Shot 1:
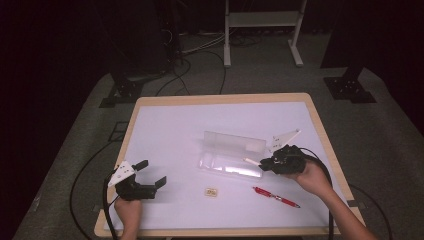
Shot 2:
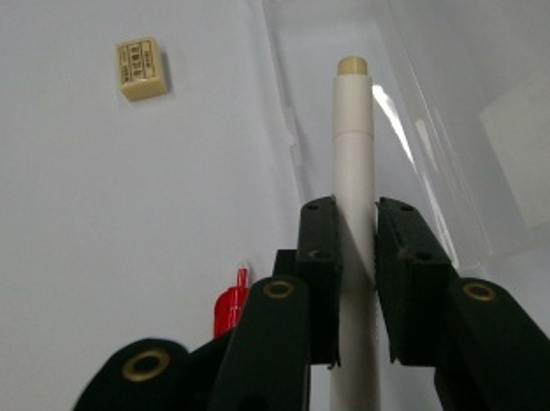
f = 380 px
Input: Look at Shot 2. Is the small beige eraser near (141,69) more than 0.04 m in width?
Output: no
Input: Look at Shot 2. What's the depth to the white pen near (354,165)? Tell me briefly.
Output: Depth: 0.091 m.
